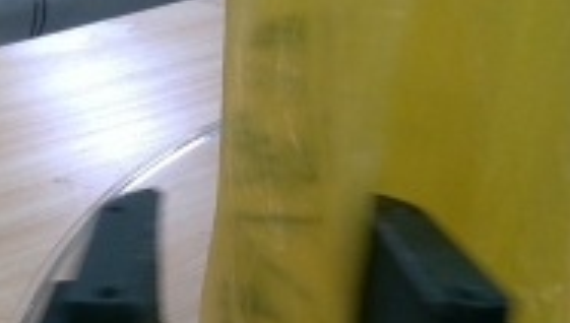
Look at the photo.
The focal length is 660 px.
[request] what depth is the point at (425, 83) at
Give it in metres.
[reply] 0.104
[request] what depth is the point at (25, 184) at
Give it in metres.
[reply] 0.363
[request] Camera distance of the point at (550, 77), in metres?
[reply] 0.114
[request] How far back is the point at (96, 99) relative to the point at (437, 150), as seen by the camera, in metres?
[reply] 0.320
